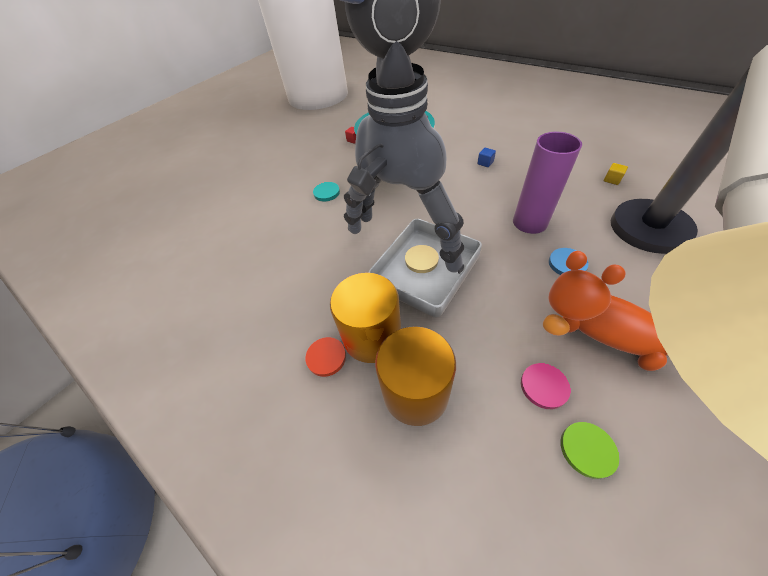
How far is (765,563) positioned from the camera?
27.5 centimetres

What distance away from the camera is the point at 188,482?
1.145 ft

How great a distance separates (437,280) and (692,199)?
0.47 meters

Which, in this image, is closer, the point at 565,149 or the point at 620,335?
the point at 620,335

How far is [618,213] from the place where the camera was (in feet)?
1.70

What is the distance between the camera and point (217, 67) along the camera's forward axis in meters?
1.17

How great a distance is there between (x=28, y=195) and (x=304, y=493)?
36.26 inches

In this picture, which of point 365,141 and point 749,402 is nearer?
point 749,402

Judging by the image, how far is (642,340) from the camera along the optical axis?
1.169ft

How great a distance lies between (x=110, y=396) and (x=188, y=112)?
842 millimetres

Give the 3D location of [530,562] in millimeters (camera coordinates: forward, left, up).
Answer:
(287, -131, -245)

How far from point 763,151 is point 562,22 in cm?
88.7

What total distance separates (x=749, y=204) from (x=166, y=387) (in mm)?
575

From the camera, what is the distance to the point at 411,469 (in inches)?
13.34

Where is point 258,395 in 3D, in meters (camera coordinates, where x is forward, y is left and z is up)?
(0.401, 0.156, -0.134)

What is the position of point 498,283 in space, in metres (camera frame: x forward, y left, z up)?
(0.473, -0.168, 0.007)

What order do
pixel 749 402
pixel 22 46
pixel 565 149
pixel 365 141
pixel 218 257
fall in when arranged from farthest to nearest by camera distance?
pixel 22 46 > pixel 218 257 > pixel 565 149 > pixel 365 141 > pixel 749 402

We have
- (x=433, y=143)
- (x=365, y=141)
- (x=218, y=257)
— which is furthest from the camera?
(x=218, y=257)

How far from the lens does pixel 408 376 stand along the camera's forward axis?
1.012 feet

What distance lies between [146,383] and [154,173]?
54.2cm

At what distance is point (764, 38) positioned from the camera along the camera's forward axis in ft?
2.19

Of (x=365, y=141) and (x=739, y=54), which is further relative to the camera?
(x=739, y=54)

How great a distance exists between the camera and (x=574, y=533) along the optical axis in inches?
11.68
